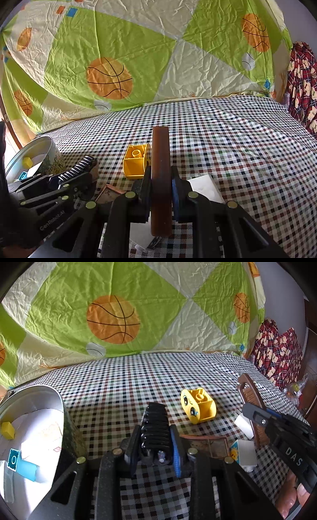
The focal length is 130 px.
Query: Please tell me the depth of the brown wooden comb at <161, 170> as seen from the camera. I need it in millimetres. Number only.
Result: 102
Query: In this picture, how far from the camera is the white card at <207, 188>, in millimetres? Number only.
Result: 136
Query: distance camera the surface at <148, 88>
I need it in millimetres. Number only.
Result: 406
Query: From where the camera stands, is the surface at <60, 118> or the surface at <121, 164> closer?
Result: surface at <121, 164>
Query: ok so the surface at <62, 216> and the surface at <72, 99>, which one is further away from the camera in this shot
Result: surface at <72, 99>
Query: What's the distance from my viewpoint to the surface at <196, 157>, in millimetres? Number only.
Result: 212
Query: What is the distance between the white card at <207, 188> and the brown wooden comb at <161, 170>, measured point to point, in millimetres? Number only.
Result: 75
